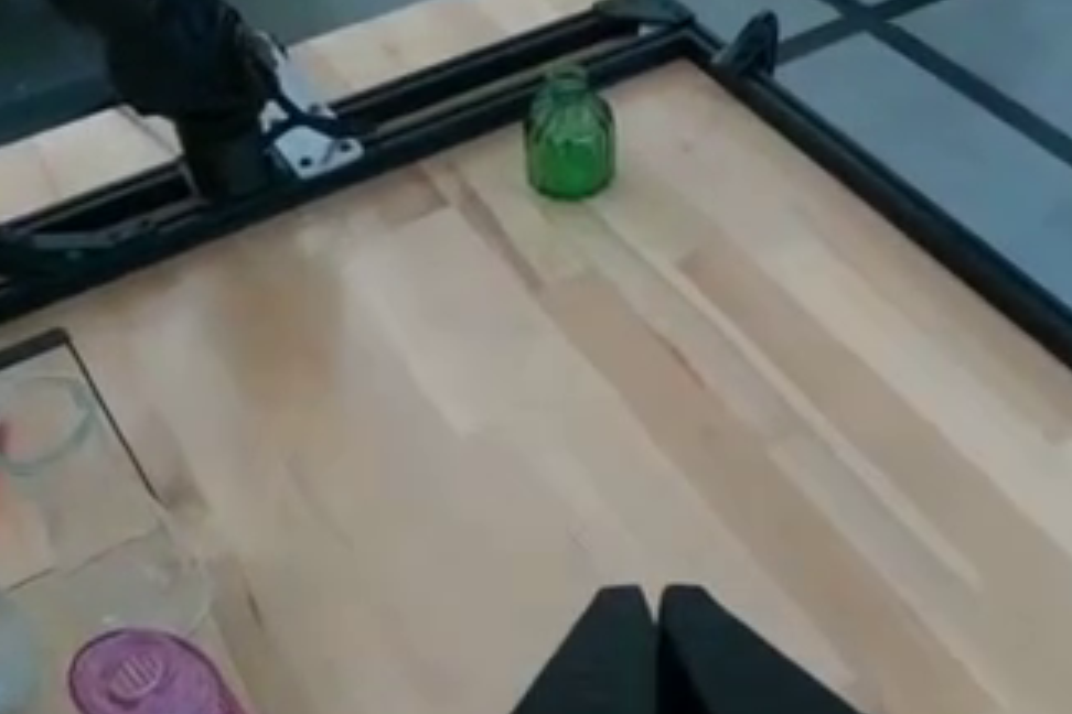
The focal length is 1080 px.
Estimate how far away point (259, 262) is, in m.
0.732
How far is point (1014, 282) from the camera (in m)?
0.672
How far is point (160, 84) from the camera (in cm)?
64.4
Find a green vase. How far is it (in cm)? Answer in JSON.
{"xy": [570, 130], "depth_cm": 72.2}
